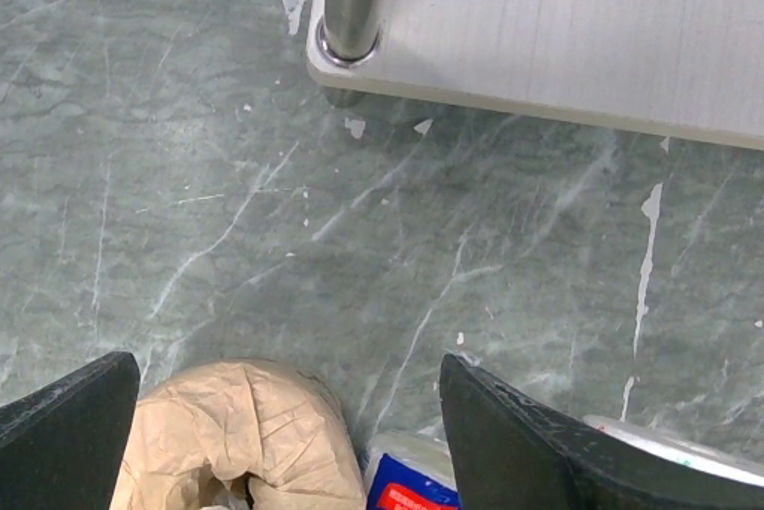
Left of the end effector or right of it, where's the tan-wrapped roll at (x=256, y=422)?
left
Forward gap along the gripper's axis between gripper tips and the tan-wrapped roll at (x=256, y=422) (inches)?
0.8
